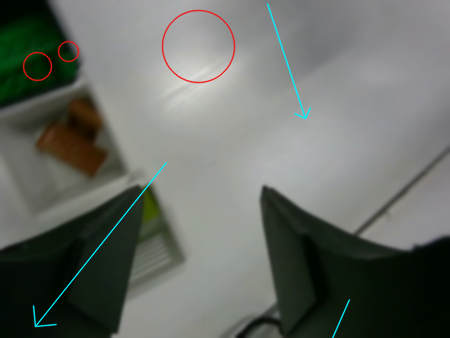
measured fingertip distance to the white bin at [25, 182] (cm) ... 15.6
